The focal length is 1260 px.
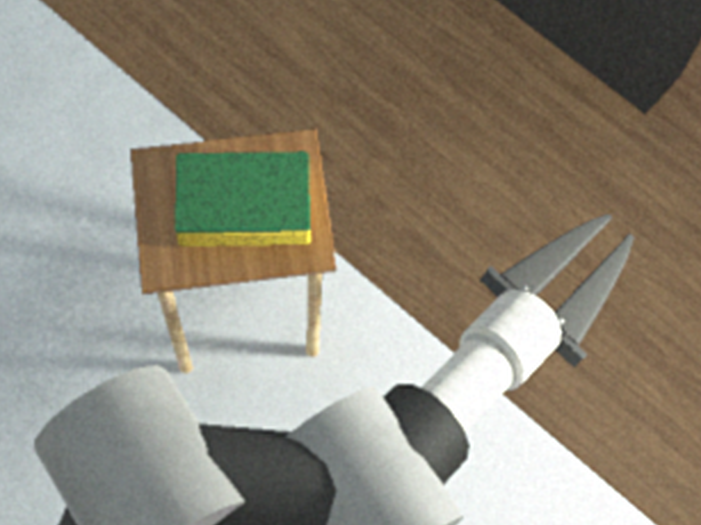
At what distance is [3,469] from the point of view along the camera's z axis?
111.9 cm

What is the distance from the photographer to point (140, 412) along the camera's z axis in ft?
2.431

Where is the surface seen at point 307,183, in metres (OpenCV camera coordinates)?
(-0.032, -0.059, 0.937)

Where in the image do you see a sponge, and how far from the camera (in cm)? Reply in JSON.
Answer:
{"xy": [243, 199], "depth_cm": 93.1}

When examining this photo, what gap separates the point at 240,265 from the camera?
944mm

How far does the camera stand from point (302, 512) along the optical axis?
763 mm

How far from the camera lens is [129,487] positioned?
2.365 feet

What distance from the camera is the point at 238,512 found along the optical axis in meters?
0.752

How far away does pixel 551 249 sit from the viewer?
946mm

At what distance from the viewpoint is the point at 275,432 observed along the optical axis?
2.577ft
